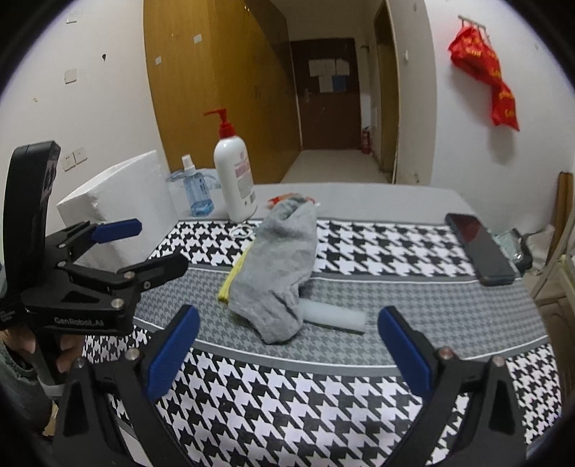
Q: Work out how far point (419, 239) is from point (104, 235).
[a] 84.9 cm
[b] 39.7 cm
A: b
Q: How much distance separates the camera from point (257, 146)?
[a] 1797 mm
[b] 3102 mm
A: a
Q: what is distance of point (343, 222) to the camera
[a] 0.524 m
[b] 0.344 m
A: b
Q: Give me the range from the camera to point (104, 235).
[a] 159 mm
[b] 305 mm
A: a
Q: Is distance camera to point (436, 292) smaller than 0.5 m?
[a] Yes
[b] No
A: a
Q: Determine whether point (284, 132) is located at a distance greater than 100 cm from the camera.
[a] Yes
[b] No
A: a
